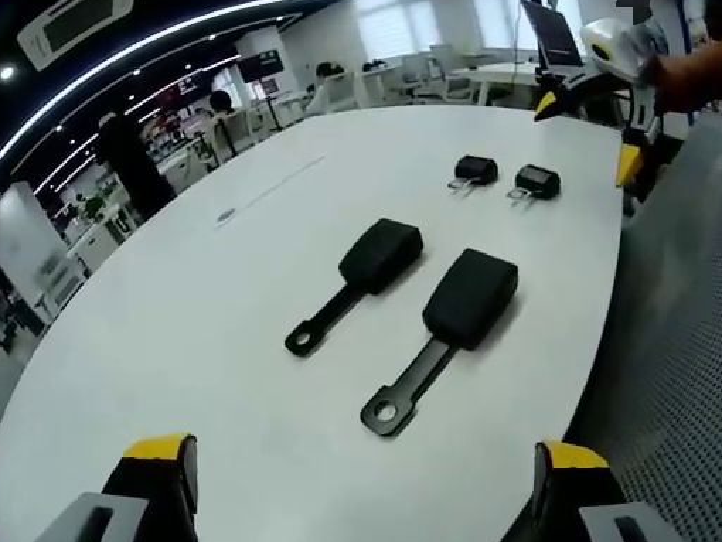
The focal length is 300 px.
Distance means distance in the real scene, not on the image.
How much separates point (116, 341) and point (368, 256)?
39.7 cm

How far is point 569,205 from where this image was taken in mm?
286

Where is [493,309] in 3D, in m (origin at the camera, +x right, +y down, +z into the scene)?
(0.094, 0.026, 0.198)

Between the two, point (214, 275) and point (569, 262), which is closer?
point (569, 262)

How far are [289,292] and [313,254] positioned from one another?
5.8 centimetres

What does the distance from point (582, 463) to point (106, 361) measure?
51.2cm

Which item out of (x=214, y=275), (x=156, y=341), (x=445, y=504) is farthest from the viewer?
(x=214, y=275)

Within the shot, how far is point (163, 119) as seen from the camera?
329.7 cm

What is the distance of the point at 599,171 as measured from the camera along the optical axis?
328 mm

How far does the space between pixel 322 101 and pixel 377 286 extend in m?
2.728

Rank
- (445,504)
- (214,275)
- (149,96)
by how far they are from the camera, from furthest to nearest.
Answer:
(149,96) > (214,275) > (445,504)

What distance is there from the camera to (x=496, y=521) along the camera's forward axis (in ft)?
0.361

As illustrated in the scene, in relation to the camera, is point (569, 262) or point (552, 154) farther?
point (552, 154)

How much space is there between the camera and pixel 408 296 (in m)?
0.252

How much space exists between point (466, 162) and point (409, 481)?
0.377 m

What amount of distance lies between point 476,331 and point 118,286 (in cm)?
63.9

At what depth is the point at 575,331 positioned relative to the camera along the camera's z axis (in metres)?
0.181

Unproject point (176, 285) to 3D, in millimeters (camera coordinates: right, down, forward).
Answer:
(-271, 16, 382)

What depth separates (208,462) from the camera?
17.9 cm

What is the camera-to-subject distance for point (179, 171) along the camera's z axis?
216.9cm

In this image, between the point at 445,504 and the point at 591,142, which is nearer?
the point at 445,504

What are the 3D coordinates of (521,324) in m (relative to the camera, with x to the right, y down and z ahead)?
(0.121, 0.039, 0.201)

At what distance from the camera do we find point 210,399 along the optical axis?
0.732 ft
